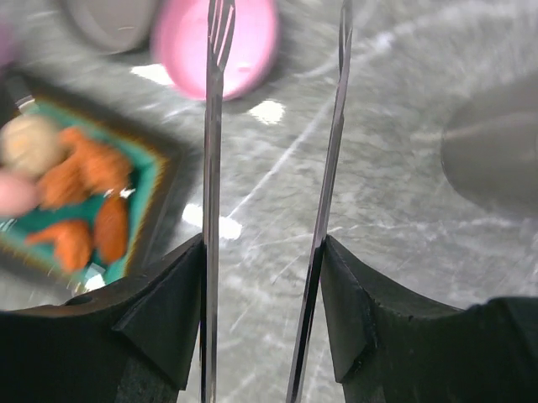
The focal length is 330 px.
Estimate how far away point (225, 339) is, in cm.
34.4
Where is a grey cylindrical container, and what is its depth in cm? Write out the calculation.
Position in the image: (488, 146)
Edge pixels: (489, 91), (489, 209)
Span in pixels = 209 - 91 = 118 px
Physical span ~ 10.2 cm
Depth = focal length * physical span / span in pixels = 330 * 10.2 / 118 = 28.5 cm
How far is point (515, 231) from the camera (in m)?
0.29
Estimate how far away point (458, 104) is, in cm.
28.3
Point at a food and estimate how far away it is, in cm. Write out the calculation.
Position in the image: (70, 235)
Edge pixels: (53, 224), (73, 272)
Span in pixels = sqrt((73 - 53)**2 + (272 - 224)**2) = 52 px
Physical span ~ 5.3 cm
Depth = focal length * physical span / span in pixels = 330 * 5.3 / 52 = 33.6 cm
